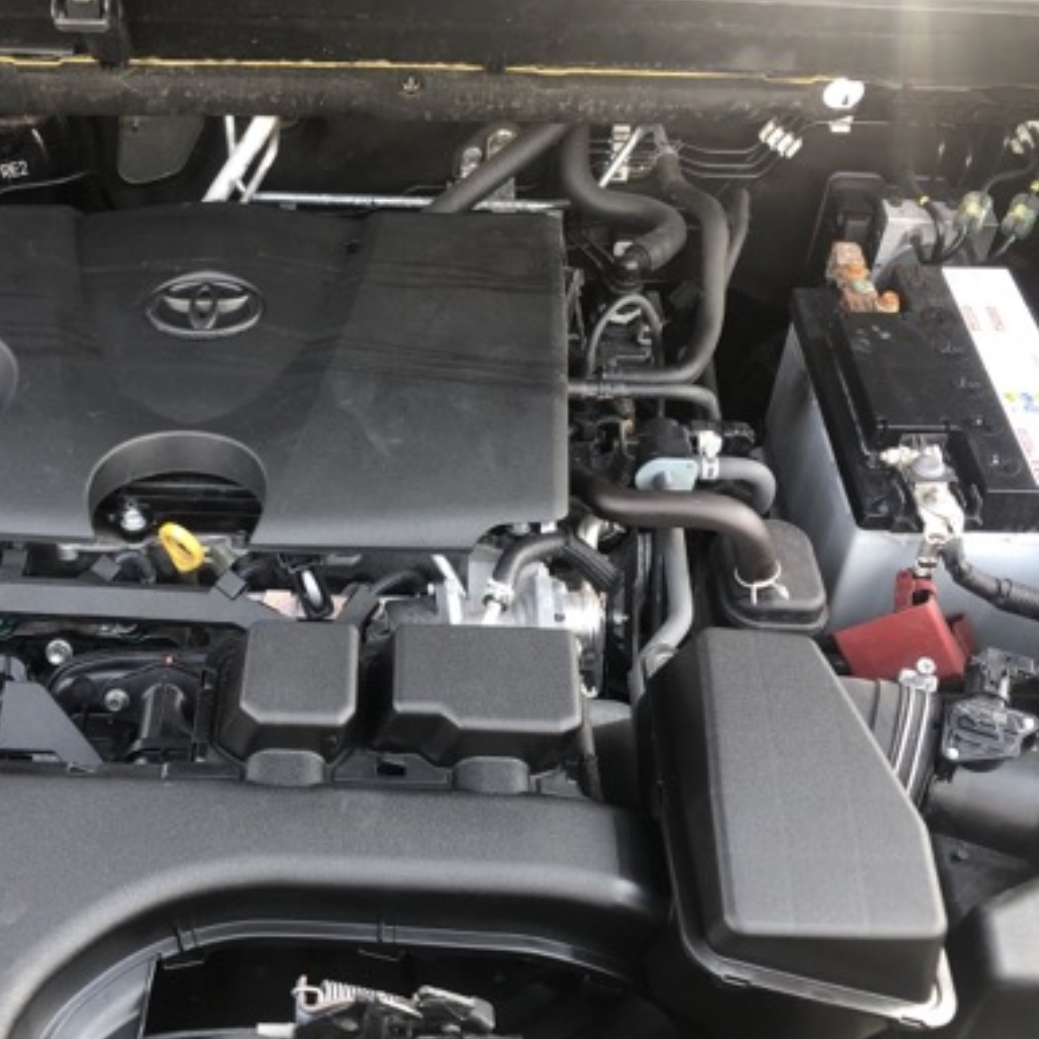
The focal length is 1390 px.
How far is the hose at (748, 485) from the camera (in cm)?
97.1
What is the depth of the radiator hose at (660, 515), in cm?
92.7
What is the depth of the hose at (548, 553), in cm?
91.9
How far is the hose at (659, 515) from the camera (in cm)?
92.7
